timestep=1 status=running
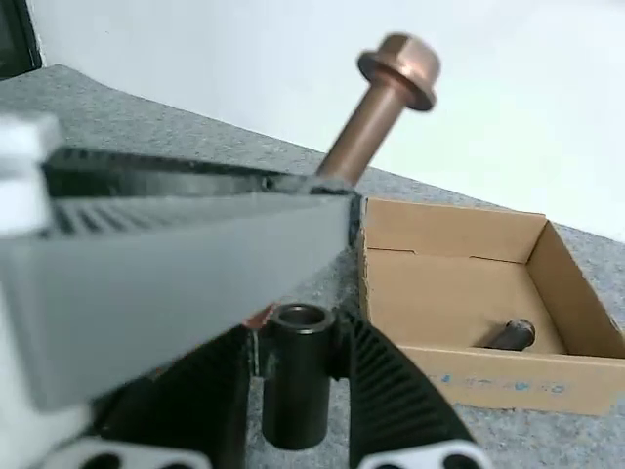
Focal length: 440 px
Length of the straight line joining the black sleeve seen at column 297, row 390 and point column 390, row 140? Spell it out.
Forty-two centimetres.
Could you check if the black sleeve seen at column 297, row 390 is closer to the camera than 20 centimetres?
Yes.
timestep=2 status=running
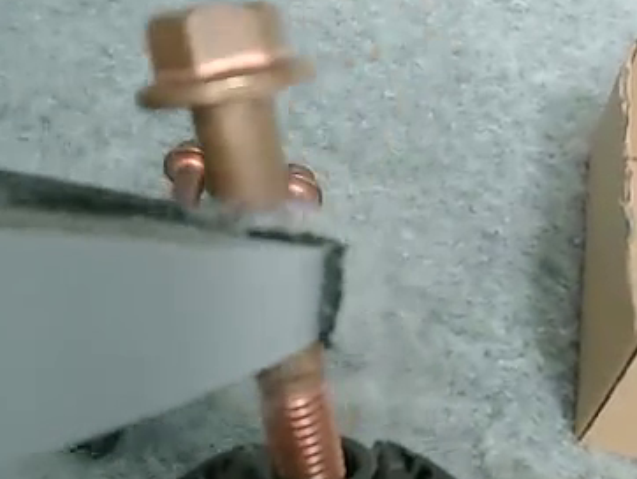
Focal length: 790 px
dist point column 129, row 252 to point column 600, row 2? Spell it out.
Forty-two centimetres.
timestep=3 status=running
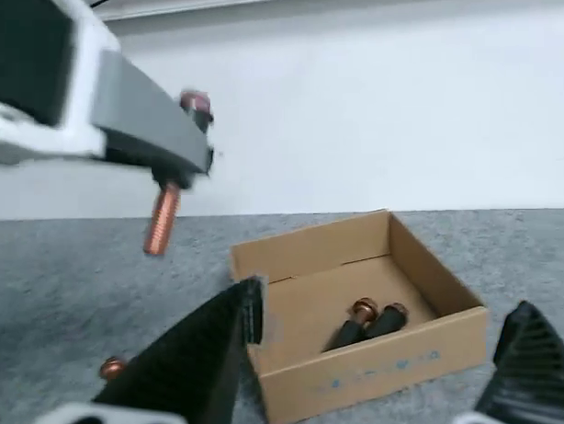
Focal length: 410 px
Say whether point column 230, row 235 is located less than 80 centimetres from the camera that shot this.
Yes.
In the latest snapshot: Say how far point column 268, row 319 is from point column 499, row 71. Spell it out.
Thirty-one centimetres.
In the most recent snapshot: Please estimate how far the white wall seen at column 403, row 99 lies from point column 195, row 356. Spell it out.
Thirty-nine centimetres.
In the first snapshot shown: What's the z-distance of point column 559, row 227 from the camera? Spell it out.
Forty-five centimetres.
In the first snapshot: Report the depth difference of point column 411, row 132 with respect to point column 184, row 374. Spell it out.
Thirty-eight centimetres.
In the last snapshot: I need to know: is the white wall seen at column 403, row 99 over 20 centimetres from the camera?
Yes.
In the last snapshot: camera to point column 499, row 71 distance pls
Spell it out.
Thirty-nine centimetres.
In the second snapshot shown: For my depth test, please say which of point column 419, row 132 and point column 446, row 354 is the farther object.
Point column 419, row 132.
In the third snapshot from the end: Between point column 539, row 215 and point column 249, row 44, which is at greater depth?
Point column 249, row 44.
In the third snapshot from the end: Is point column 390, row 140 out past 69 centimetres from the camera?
No.
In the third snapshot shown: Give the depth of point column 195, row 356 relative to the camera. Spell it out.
Nine centimetres.
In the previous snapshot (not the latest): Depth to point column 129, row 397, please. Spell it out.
Six centimetres.
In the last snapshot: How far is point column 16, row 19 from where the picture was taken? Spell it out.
Ten centimetres.
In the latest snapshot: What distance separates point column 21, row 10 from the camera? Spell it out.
Ten centimetres.
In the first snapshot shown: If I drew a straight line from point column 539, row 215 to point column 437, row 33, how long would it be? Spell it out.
Nineteen centimetres.
